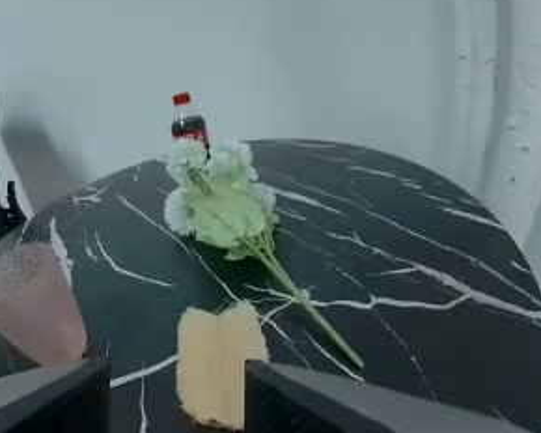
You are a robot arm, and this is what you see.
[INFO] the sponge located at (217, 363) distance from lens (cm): 17.7
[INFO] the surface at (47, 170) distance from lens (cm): 93.5
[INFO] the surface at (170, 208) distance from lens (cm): 34.1
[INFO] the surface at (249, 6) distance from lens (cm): 68.7
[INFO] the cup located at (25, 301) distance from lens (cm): 15.5
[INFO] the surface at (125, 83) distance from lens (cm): 78.9
